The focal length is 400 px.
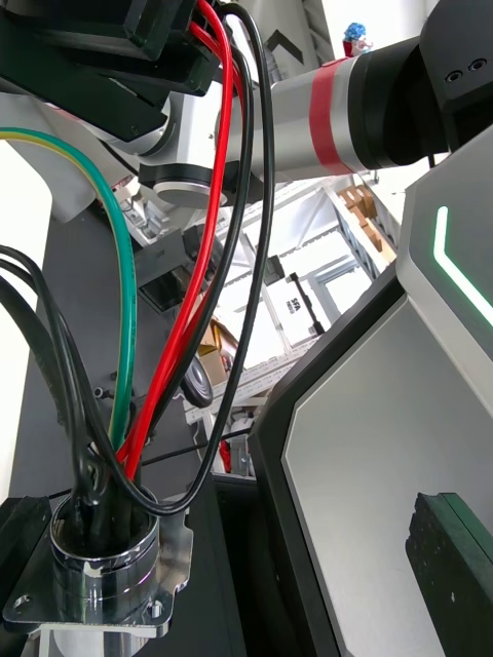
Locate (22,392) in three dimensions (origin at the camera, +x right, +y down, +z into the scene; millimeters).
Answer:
(-279, 83, 506)

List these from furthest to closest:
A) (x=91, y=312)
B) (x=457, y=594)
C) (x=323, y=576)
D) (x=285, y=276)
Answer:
(x=285, y=276)
(x=91, y=312)
(x=323, y=576)
(x=457, y=594)

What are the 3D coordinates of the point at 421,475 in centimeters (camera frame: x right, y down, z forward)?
(6.6, 5.5, 14.8)

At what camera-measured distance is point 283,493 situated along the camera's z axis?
7.21 inches

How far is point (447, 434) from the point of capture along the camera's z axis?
0.481 ft

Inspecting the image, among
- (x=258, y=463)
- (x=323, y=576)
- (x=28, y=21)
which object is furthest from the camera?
(x=258, y=463)

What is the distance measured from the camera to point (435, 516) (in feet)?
0.29

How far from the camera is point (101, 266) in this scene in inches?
91.29

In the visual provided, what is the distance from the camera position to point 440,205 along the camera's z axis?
16.5cm

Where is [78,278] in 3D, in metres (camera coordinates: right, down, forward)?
(-0.832, -0.245, 2.033)

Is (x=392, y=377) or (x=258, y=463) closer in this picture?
(x=392, y=377)

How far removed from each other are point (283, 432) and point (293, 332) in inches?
122.44

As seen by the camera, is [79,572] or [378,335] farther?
[378,335]

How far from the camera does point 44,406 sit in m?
1.48

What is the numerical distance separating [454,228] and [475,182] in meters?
0.02

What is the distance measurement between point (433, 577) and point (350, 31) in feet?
9.63

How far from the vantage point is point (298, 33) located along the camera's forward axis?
2.50 meters

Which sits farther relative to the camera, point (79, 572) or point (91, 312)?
point (91, 312)

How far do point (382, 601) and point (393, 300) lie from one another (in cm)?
11.6

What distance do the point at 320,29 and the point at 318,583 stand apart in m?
3.08

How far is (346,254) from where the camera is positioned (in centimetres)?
355.1

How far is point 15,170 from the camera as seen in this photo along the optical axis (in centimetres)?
71.3

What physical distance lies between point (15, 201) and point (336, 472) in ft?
2.33
